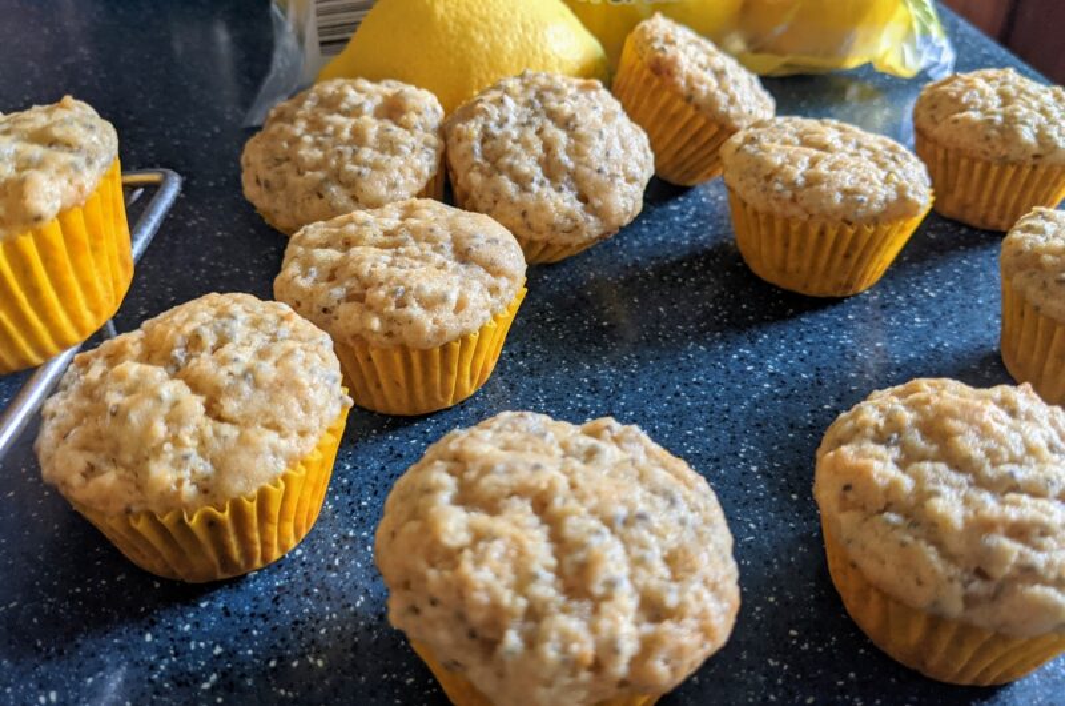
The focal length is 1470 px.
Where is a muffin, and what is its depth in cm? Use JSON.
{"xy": [557, 564], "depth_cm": 26.4}
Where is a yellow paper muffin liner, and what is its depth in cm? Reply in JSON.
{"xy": [228, 522], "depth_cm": 29.2}
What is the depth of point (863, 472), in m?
0.293
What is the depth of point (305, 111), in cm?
39.2
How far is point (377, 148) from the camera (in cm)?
37.8
